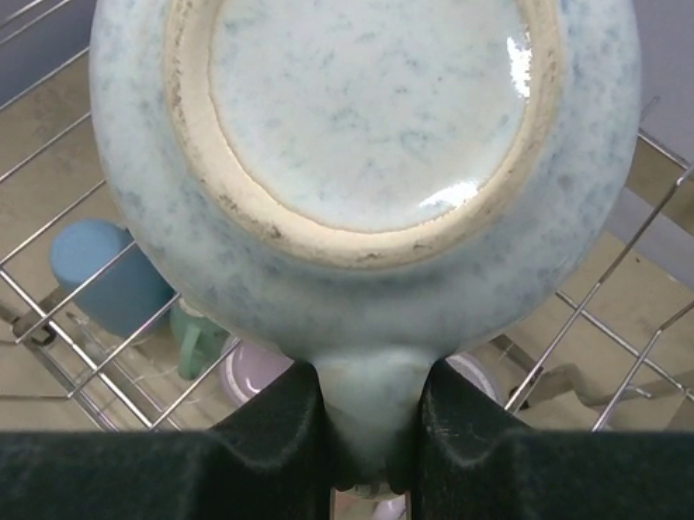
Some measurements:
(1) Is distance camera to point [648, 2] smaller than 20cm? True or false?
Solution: False
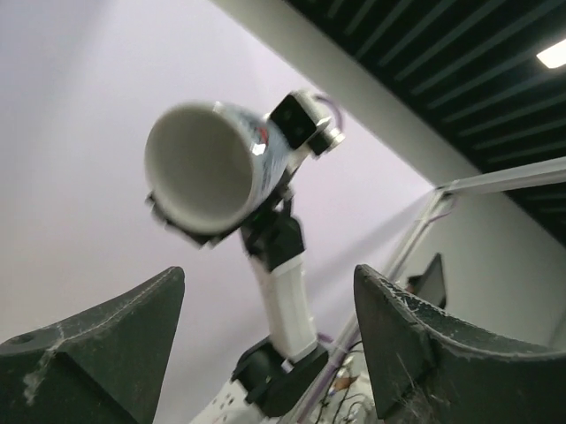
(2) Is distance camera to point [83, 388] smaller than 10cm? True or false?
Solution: True
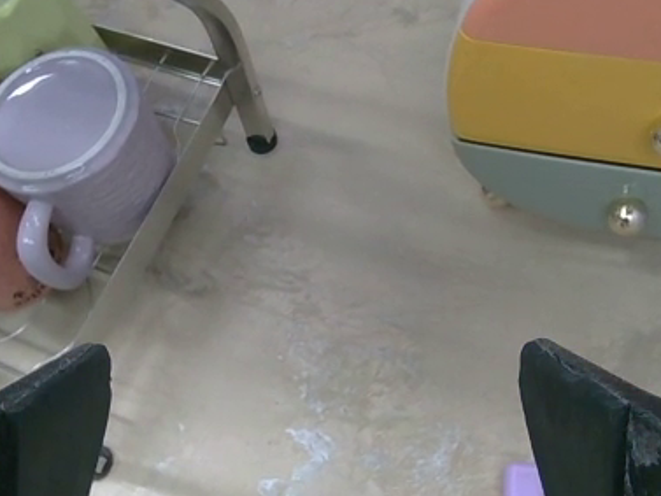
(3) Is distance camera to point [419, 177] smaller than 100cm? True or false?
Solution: True
